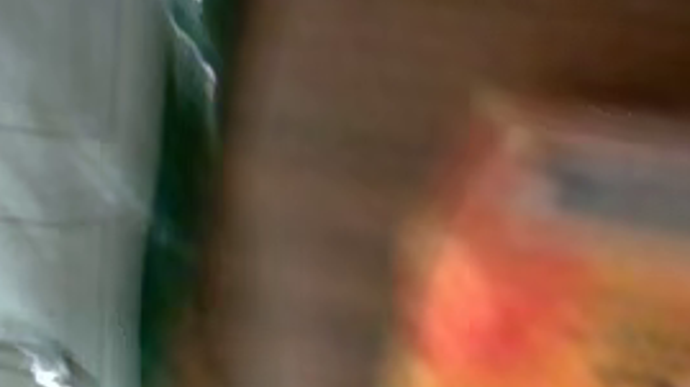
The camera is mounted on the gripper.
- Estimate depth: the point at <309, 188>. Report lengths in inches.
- 3.5 inches
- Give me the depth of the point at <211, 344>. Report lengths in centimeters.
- 10.2 centimeters
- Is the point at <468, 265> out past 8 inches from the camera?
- Nope
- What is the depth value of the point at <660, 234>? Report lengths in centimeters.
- 7.9 centimeters
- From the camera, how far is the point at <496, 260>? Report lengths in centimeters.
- 8.5 centimeters
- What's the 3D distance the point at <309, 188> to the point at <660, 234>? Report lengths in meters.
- 0.035 meters
